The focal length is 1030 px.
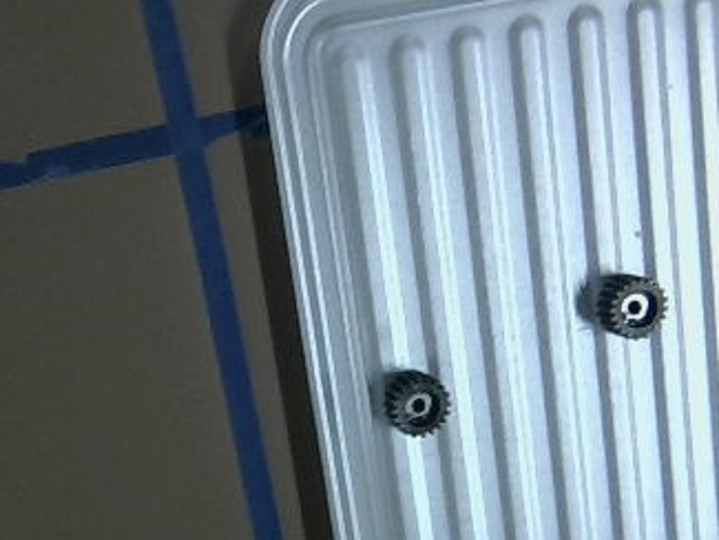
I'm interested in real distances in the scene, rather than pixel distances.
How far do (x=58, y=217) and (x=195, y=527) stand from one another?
0.388ft

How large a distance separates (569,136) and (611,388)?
9.1cm

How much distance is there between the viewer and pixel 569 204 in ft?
1.20

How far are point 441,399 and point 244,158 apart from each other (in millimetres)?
105

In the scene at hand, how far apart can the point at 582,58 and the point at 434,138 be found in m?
0.06

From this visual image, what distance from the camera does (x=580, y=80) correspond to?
36.1 cm

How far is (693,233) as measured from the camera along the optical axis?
37.6cm

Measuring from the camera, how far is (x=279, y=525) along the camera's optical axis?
36.2 centimetres

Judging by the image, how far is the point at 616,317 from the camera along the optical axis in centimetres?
36.4

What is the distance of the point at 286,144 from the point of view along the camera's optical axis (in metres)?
0.34

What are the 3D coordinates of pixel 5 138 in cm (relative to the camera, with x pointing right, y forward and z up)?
(-11.4, 32.9, 4.3)

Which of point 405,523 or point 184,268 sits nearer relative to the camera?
point 184,268

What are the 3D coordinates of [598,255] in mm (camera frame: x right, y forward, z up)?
(83, 370, 4)

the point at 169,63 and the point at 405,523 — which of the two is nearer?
the point at 169,63

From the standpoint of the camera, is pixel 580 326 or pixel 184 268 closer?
pixel 184 268

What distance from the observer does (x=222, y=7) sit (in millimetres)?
337

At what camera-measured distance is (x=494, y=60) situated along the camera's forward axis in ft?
1.16

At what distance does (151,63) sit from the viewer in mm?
335

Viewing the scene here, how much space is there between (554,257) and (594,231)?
0.02m

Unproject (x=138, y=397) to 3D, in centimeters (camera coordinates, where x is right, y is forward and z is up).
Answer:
(-7.6, 34.7, -4.3)

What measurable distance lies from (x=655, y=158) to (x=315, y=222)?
119 mm
